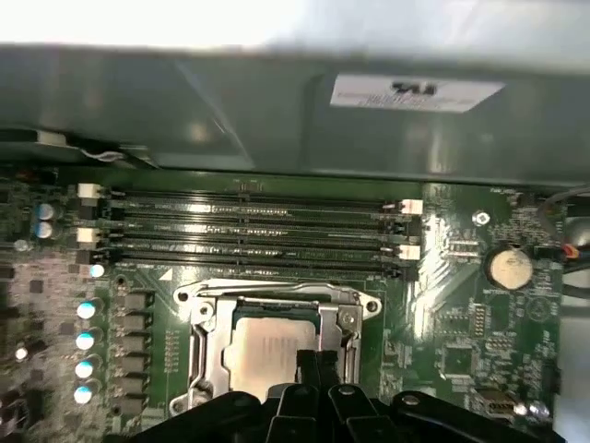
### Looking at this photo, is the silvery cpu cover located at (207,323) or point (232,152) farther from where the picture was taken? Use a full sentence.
Between point (232,152) and the silvery cpu cover located at (207,323), the one that lies farther from the camera is the silvery cpu cover located at (207,323).

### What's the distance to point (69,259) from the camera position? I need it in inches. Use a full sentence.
Seen from the camera, point (69,259) lies at a depth of 7.2 inches.

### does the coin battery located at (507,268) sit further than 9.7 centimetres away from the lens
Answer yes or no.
yes

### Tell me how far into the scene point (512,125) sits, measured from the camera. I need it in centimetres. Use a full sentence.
The estimated depth of point (512,125) from the camera is 8.7 centimetres.

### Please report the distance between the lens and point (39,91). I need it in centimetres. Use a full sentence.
Point (39,91) lies at roughly 9.1 centimetres from the camera.

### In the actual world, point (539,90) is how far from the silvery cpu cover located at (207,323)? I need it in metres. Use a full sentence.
As the crow flies, point (539,90) to the silvery cpu cover located at (207,323) is 0.160 metres.

